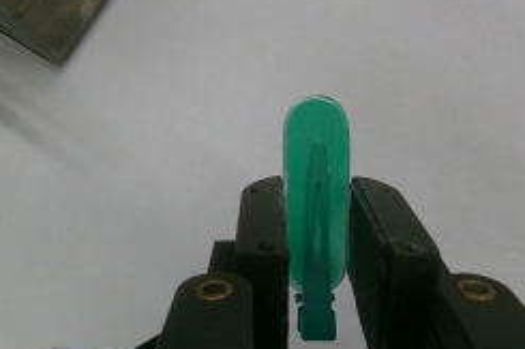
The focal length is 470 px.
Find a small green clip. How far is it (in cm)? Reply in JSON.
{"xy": [316, 193], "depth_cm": 9.5}
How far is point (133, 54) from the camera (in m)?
0.20
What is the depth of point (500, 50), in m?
0.18
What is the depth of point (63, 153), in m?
0.20
